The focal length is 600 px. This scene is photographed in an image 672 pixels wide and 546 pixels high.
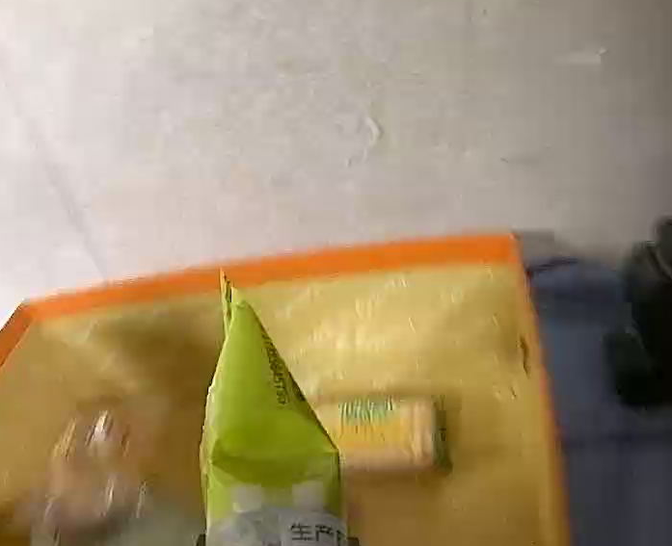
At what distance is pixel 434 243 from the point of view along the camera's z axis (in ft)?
1.04

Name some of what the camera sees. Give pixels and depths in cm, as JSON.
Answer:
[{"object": "yellow-green snack bag", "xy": [268, 480], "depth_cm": 9.8}, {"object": "yellow packet", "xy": [389, 432], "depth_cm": 32.7}]

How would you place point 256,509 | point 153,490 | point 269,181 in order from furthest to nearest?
1. point 269,181
2. point 153,490
3. point 256,509

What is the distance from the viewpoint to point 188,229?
0.41m

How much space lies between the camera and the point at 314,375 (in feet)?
1.22

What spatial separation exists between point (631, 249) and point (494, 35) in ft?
0.55

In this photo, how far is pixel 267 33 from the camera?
329mm

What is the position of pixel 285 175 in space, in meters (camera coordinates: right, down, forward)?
(-0.031, -0.063, 0.379)

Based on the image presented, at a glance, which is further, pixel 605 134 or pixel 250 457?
pixel 605 134

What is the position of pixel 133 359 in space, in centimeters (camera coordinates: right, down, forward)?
(-13.8, 5.7, 38.8)

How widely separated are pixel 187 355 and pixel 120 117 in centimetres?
16.6

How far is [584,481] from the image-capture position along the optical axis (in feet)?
0.95

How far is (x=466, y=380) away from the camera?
351mm

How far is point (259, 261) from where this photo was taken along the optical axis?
346mm

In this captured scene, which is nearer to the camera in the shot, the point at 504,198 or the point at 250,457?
the point at 250,457

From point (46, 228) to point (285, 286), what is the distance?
21.2cm

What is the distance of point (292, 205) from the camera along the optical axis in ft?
1.28

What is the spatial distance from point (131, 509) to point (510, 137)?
302 millimetres
